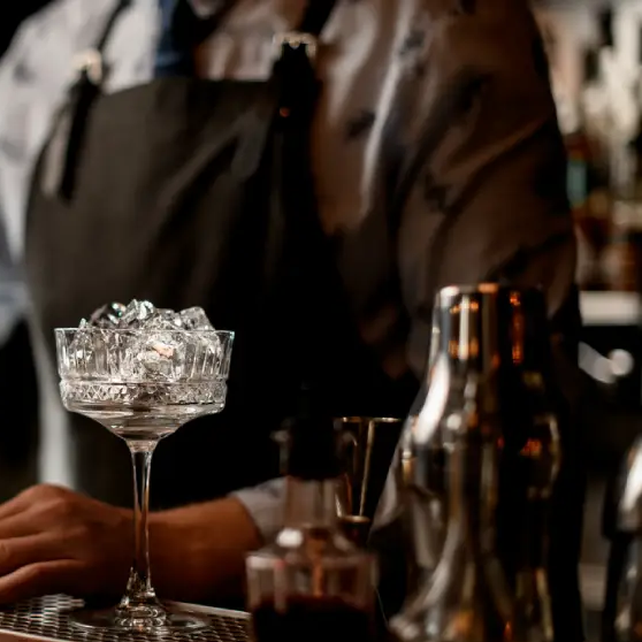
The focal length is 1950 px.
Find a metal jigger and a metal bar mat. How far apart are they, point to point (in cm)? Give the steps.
Metal jigger: pixel (365, 471), depth ≈ 116.6 cm
Metal bar mat: pixel (28, 618), depth ≈ 118.2 cm
Offset across the image ≈ 22.2 cm
Depth offset = 118.2 − 116.6 = 1.6 cm
Straight-line distance = √(offset across the image² + depth offset²) = √(22.2² + 1.6²) = 22.3 cm
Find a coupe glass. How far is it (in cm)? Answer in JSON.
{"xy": [142, 419], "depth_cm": 116.3}
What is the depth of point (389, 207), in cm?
153.3
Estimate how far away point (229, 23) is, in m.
1.652
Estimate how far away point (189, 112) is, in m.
1.619
